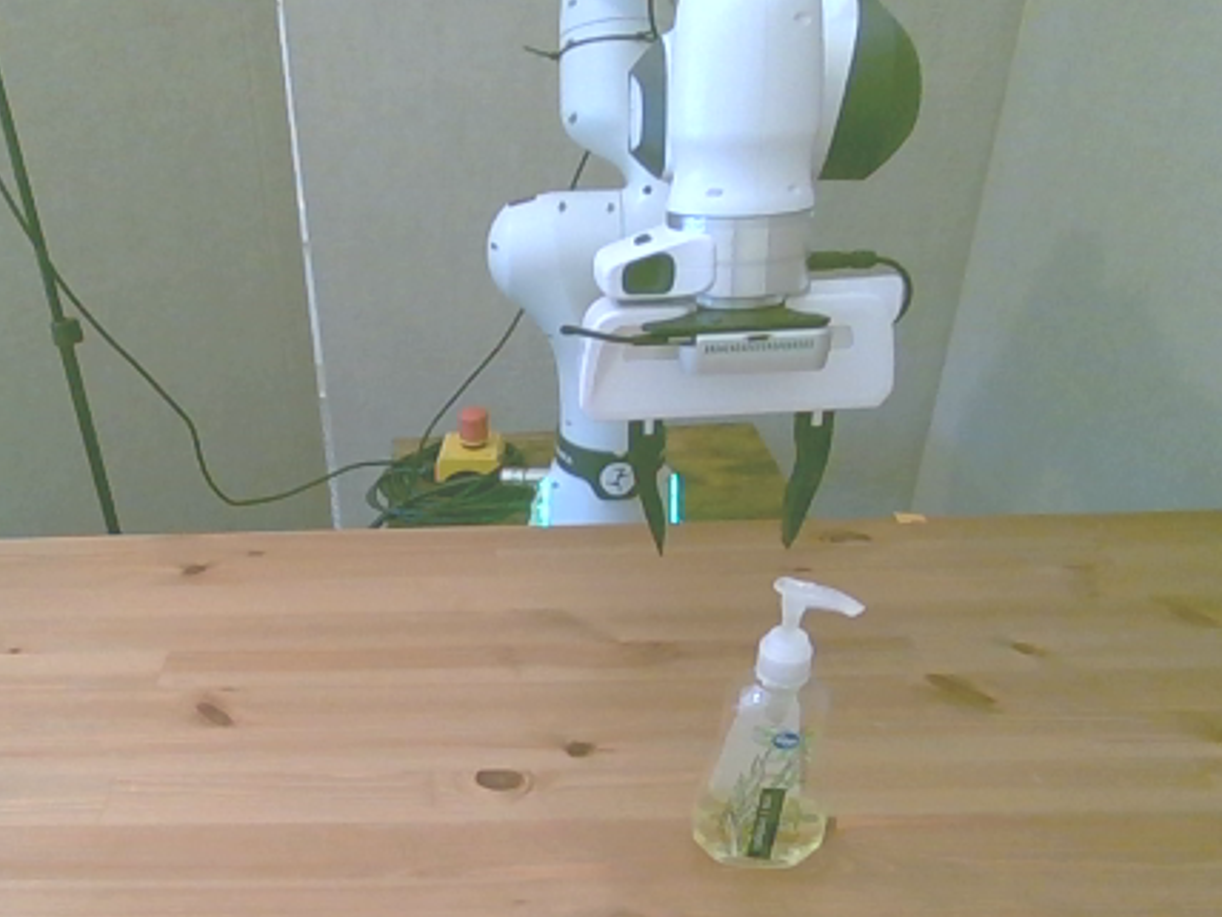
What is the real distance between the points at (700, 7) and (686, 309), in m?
0.16
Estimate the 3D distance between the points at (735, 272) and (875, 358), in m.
0.12
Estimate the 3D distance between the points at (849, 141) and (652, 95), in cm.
13.1
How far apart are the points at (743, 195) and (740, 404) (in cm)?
13.1
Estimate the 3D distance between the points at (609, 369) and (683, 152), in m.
0.13
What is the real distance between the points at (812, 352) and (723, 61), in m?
0.18
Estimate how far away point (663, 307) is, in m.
0.68
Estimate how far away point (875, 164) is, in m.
0.72
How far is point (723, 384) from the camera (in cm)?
71.1
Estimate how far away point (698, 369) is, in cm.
70.7
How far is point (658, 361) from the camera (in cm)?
70.6
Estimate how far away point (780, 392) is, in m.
0.71
